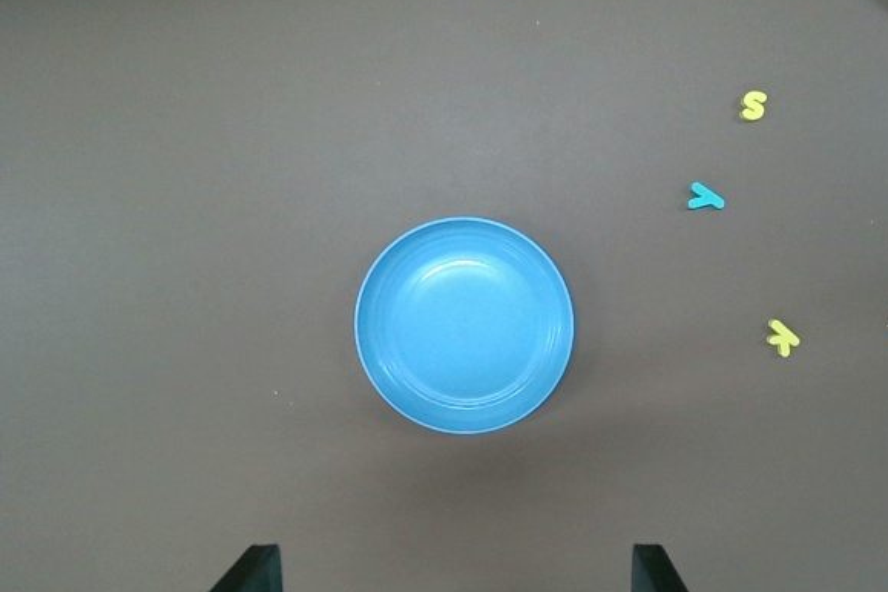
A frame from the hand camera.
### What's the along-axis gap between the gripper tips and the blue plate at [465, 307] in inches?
Around 15.4 inches to go.

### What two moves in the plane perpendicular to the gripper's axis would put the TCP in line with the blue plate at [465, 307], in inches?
You'd move 0.7 inches to the left and 2.0 inches up.

